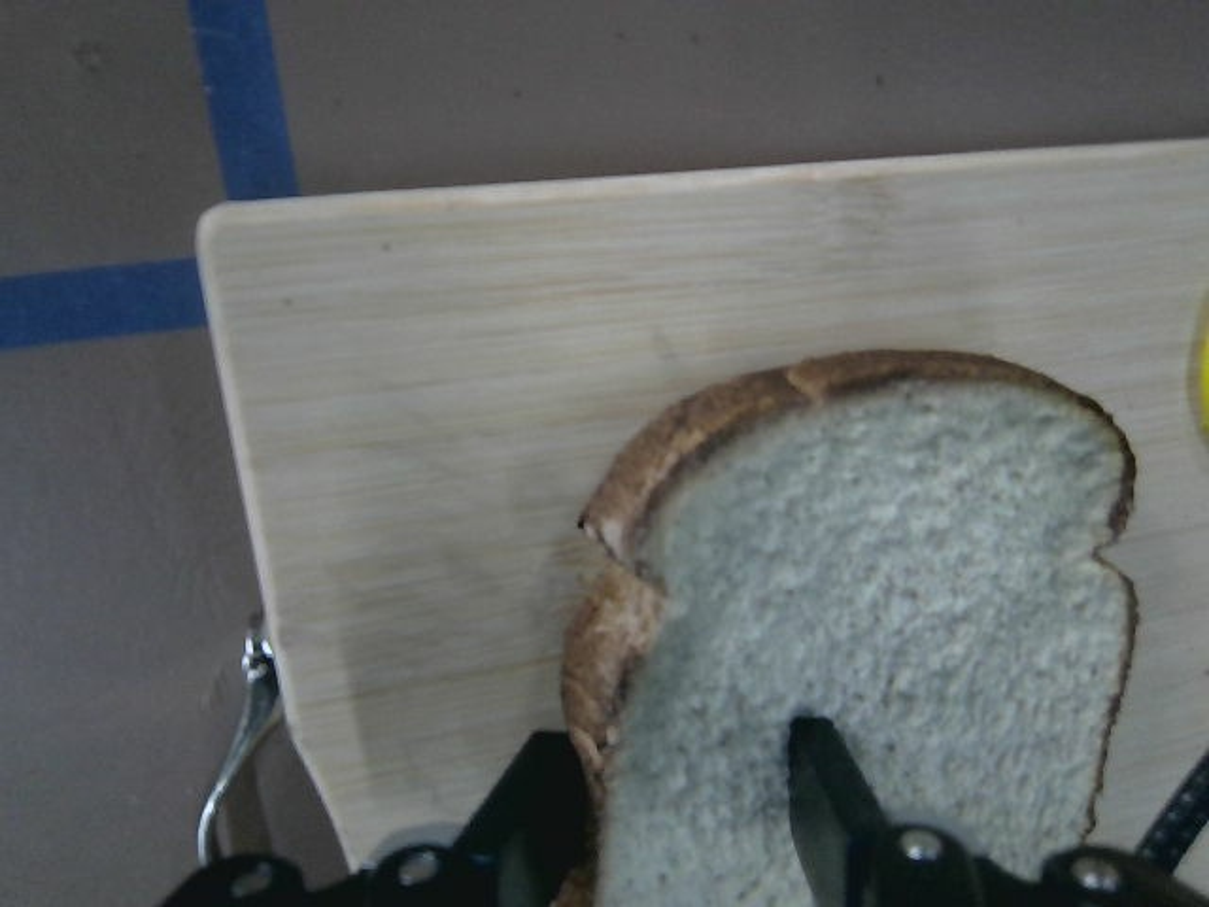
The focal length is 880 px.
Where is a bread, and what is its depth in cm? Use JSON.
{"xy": [858, 539], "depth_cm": 12.9}
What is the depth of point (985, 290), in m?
0.146
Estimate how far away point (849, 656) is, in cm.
13.3
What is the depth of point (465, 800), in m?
0.145
